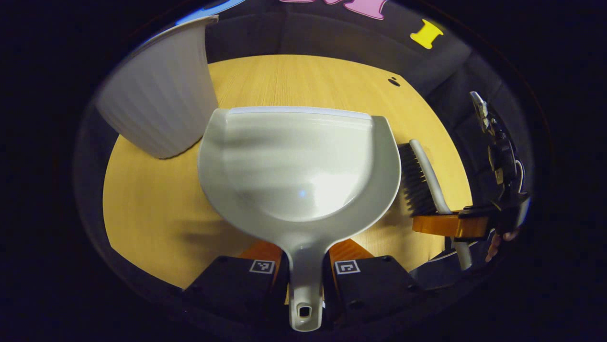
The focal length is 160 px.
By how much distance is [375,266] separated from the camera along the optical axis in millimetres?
63

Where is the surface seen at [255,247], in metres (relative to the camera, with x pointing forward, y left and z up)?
(0.097, 0.036, -0.064)

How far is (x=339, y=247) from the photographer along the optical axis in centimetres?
9.6

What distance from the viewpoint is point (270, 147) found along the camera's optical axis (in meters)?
0.145

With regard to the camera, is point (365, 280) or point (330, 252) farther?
point (330, 252)

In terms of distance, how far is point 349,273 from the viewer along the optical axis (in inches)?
2.41

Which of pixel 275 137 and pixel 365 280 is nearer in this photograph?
pixel 365 280

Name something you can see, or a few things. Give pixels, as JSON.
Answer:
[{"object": "broom", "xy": [421, 176]}, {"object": "pale grey dustpan", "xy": [300, 166]}, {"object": "white ribbed bin", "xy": [161, 99]}, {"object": "wooden table", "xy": [156, 209]}]

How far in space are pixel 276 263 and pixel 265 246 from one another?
24 mm

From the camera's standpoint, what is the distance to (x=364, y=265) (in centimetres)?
6.6

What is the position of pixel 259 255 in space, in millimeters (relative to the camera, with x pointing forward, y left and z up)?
(87, 30, -65)

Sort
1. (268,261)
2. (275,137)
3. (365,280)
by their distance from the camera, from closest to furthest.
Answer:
(365,280) < (268,261) < (275,137)

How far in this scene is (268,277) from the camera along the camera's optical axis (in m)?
0.058

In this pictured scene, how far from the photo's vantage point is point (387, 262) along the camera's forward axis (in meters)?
0.064

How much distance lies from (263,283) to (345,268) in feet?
0.147

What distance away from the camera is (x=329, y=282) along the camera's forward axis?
63 millimetres

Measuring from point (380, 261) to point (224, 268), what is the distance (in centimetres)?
9.0
